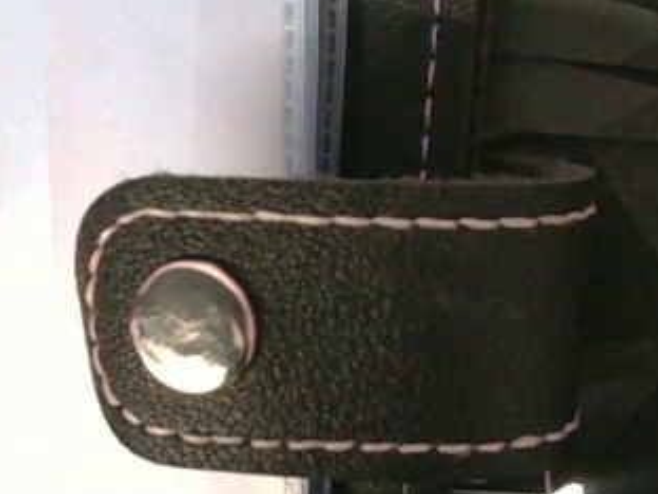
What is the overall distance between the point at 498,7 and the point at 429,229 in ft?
0.083

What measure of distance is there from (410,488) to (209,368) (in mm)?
31

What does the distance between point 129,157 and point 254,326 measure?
34mm

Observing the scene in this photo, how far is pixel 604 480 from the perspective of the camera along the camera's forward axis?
80 millimetres

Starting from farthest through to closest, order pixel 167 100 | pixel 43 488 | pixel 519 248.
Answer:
pixel 43 488, pixel 167 100, pixel 519 248

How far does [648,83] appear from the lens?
0.237 ft

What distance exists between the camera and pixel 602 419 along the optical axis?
7.9 centimetres

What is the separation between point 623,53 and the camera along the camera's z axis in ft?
0.238

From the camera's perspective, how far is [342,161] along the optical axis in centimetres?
8.1

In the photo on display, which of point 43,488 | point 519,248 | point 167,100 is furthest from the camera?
point 43,488

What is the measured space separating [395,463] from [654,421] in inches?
1.05

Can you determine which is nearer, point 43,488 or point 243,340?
point 243,340

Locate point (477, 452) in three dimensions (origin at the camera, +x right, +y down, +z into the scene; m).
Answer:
(0.011, 0.015, 0.063)

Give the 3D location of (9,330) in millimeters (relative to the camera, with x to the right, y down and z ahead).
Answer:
(-37, 10, 105)

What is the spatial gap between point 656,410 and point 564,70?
0.097 ft

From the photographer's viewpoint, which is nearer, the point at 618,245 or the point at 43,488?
the point at 618,245

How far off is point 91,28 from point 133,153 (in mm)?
12

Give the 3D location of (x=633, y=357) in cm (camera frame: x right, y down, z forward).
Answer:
(2.6, 1.0, 7.7)

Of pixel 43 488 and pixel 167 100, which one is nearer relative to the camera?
pixel 167 100

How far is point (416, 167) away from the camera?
0.078 m

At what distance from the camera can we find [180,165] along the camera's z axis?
0.287ft

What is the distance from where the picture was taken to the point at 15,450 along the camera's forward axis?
0.355 ft

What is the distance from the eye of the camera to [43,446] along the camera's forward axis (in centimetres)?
10.5
